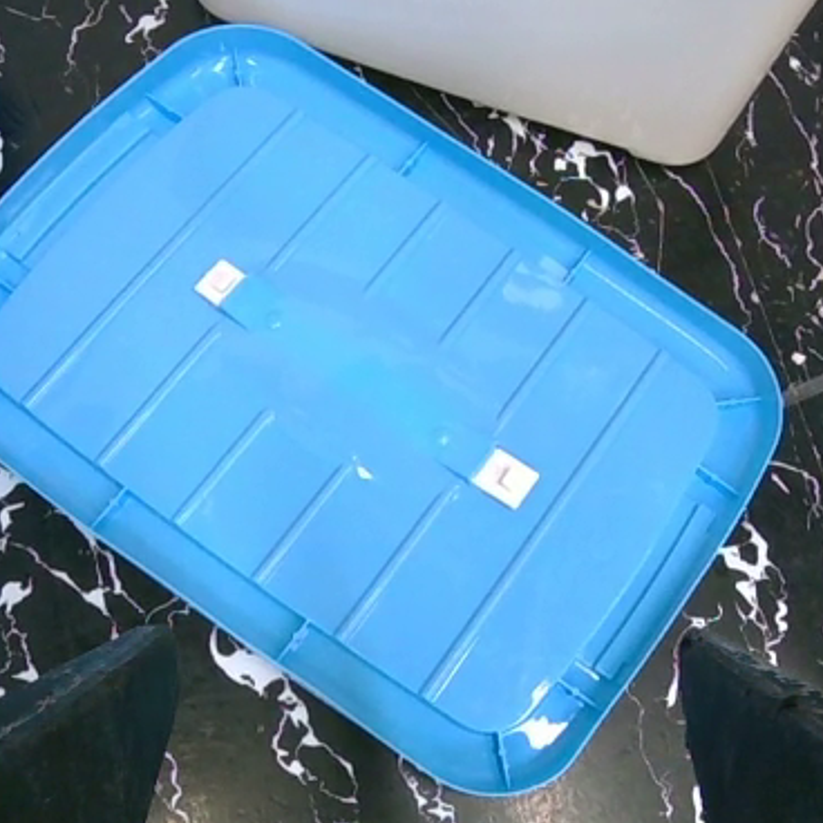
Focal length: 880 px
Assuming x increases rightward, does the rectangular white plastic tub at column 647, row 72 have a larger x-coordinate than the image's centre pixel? yes
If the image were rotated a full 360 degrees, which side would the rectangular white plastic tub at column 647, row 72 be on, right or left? right
